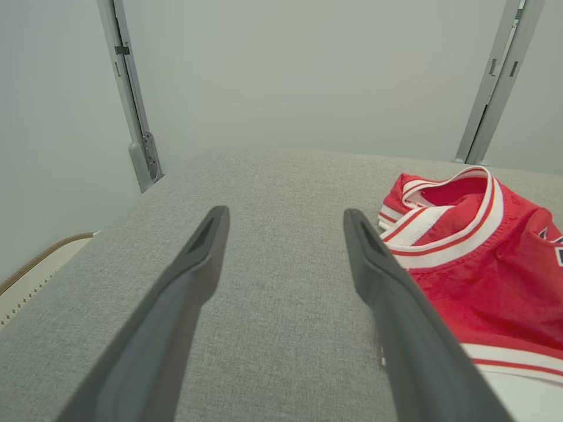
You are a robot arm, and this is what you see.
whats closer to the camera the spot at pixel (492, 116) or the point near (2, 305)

the point near (2, 305)

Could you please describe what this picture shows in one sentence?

A red garment with white stripes lies crumpled on the right side of a grey surface, with two gripper fingers in the foreground and pale walls with metal rails behind.

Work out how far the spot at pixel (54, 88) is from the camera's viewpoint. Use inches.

about 21.8 inches

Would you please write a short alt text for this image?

Robot gripper facing a crumpled red and white garment on a grey surface.

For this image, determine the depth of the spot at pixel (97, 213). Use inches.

about 28.2 inches

